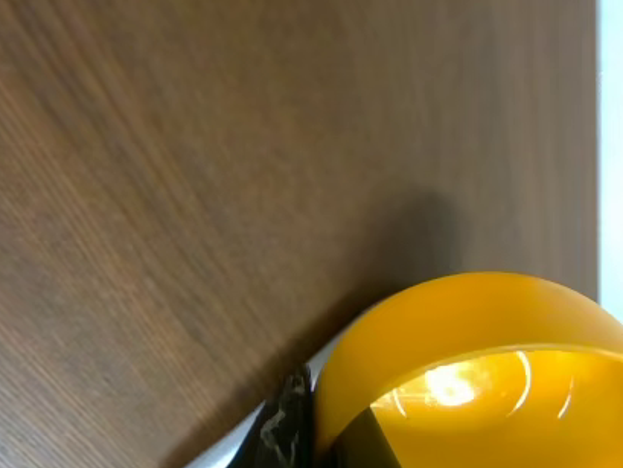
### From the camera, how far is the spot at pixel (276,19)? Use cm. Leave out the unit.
23.1

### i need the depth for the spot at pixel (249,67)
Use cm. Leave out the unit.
22.8

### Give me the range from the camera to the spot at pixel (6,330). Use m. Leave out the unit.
0.195

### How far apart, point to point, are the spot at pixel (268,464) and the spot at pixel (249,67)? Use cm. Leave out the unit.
19.9

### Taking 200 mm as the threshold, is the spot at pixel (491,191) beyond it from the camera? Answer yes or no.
yes

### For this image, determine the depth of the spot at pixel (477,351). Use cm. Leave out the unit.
7.4

